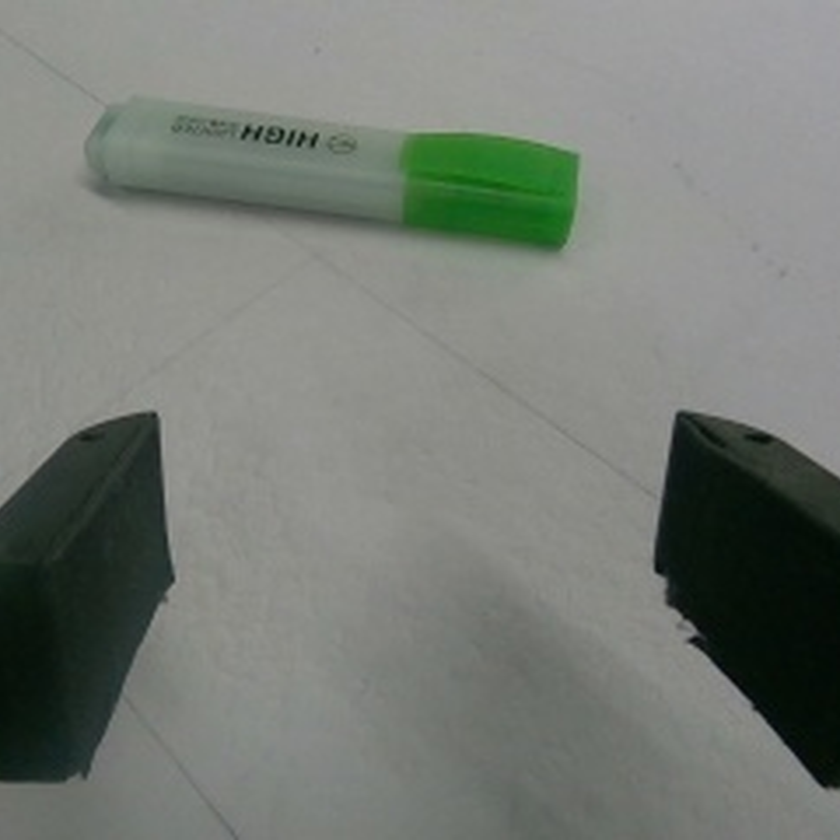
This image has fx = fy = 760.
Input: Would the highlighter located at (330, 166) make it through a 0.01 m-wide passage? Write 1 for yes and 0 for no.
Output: 0
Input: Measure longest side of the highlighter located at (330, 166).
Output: 0.119 m
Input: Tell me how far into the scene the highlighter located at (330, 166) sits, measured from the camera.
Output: 0.181 m
